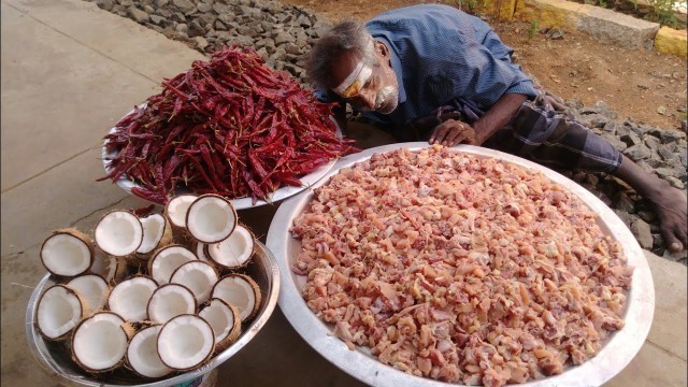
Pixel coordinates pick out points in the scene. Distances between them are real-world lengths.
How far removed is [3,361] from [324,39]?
6.97 ft

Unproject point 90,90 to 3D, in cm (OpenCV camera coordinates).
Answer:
(-201, -82, 423)

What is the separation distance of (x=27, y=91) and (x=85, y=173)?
2.49 meters

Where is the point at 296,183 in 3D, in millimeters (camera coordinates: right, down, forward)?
(-233, -50, 2598)

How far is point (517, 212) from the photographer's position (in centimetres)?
225

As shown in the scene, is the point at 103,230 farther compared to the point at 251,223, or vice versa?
the point at 251,223

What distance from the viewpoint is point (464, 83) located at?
2953 millimetres

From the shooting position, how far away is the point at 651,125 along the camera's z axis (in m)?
3.82

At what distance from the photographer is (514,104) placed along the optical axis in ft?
9.89

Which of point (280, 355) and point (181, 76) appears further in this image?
point (181, 76)

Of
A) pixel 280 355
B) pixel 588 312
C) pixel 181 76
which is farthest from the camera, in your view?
pixel 181 76

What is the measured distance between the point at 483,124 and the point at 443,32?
55 cm

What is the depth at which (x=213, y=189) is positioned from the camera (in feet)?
8.37

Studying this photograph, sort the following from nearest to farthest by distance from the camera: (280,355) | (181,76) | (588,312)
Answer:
(588,312) < (280,355) < (181,76)

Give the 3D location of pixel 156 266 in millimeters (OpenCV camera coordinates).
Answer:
(-719, 278, 2039)

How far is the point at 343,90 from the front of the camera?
107 inches

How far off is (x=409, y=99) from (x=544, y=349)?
5.64 ft

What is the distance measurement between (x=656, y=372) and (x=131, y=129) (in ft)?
9.01

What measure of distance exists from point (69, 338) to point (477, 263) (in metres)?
1.46

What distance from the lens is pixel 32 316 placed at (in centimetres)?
188

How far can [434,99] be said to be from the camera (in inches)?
122

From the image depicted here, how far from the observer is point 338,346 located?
1908 millimetres

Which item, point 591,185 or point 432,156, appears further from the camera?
point 591,185
